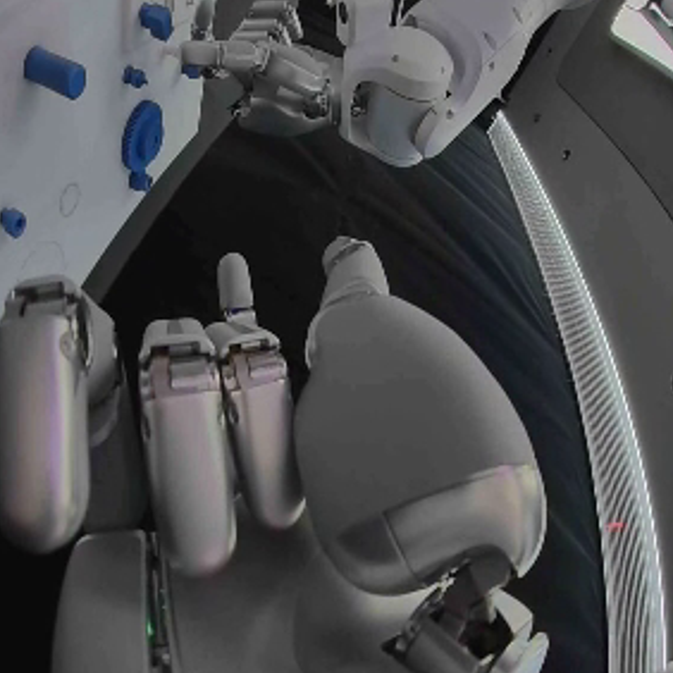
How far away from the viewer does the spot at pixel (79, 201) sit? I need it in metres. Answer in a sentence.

I'd estimate 0.20 m.

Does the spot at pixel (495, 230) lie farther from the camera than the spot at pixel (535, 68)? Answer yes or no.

no

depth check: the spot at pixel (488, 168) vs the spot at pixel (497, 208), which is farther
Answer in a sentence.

I think the spot at pixel (488, 168).

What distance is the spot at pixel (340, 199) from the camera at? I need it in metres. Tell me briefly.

About 1.03 m.

